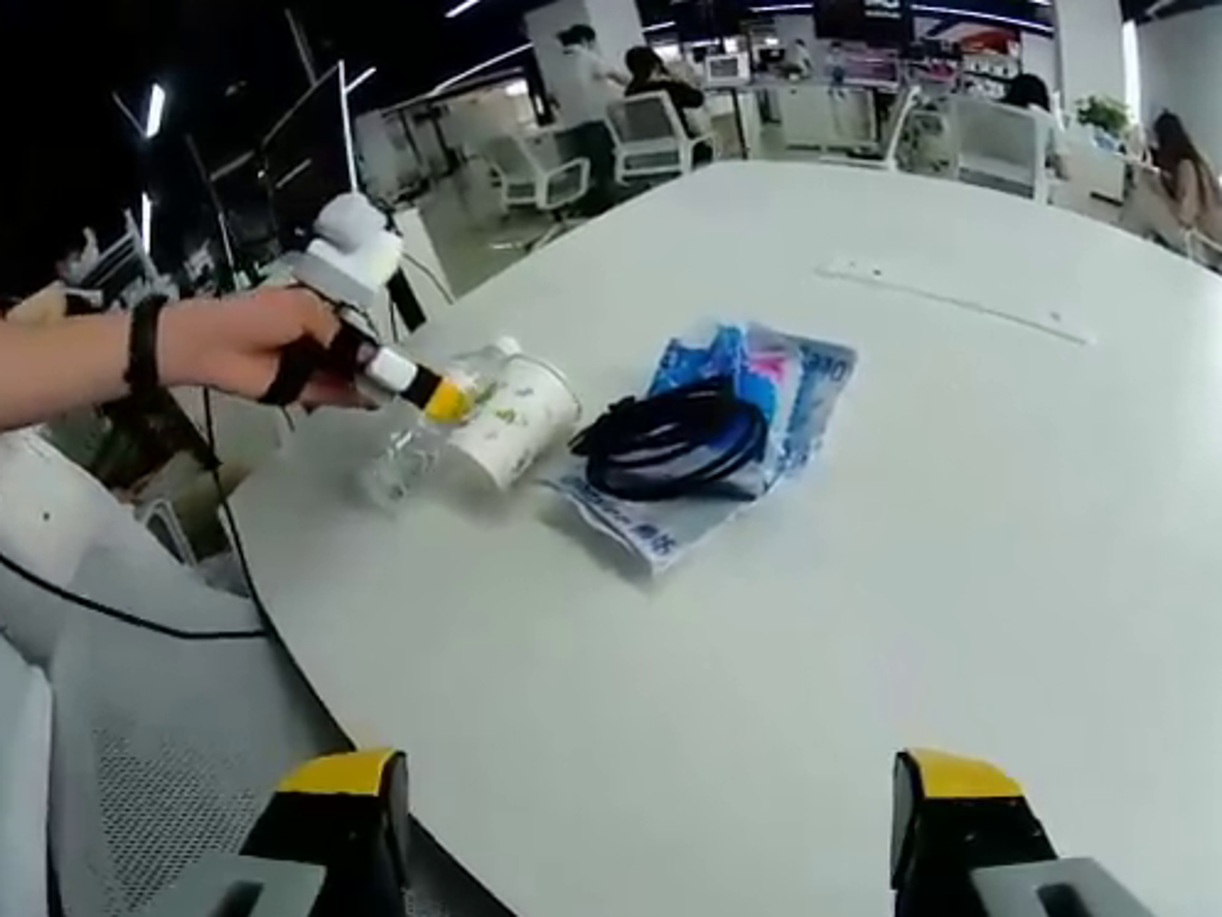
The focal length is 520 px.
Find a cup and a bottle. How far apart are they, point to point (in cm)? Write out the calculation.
Cup: pixel (527, 416), depth ≈ 32.5 cm
Bottle: pixel (402, 465), depth ≈ 37.2 cm
Gap across the image ≈ 11.4 cm
Depth gap = 37.2 − 32.5 = 4.7 cm
Total distance = √(gap across the image² + depth gap²) = √(11.4² + 4.7²) = 12.3 cm
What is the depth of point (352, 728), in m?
0.248
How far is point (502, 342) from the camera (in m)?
0.413
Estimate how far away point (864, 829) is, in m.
0.167
